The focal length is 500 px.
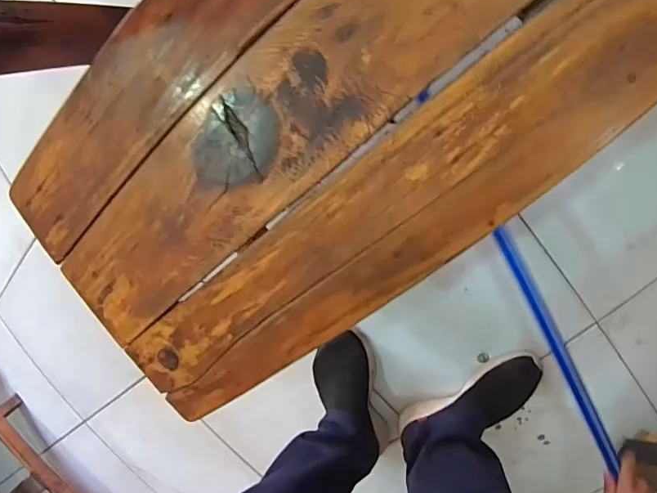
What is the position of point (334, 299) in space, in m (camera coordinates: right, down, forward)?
(0.004, 0.041, 0.389)

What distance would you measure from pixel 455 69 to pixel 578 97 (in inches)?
3.37

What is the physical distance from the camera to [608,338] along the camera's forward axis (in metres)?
0.77

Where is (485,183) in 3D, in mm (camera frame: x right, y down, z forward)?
(106, -41, 329)

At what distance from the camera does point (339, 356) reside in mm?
859

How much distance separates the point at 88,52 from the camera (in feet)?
1.25

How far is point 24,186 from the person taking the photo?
442 millimetres

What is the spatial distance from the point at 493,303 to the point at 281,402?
440 millimetres

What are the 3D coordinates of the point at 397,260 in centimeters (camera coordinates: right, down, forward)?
(5.0, 1.0, 36.5)

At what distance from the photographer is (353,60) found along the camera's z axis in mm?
320

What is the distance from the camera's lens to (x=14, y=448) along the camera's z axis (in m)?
1.23

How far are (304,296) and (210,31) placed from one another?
0.21m

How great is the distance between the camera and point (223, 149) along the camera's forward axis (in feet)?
1.21

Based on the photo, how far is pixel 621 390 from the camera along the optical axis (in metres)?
0.81

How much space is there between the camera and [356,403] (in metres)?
0.87

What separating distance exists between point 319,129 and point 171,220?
150 millimetres
